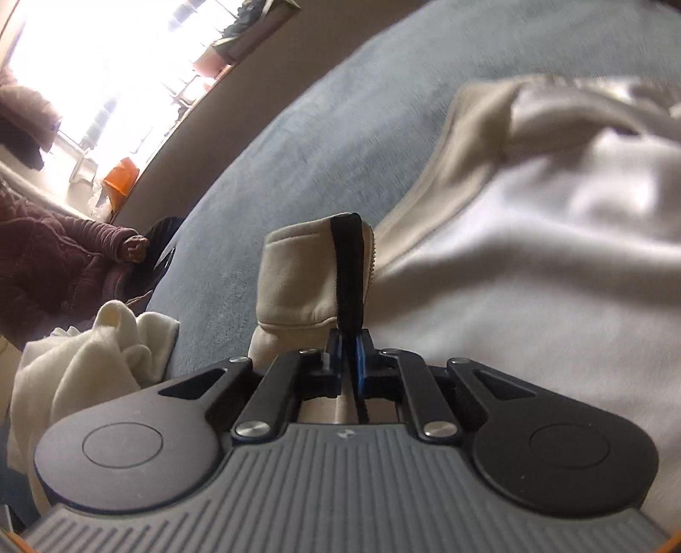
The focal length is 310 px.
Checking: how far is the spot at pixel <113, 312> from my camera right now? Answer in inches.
13.5 in.
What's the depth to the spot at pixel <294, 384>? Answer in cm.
7.8 cm, roughly.
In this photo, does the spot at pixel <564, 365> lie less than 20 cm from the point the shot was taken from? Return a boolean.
True
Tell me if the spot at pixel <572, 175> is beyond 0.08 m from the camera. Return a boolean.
True
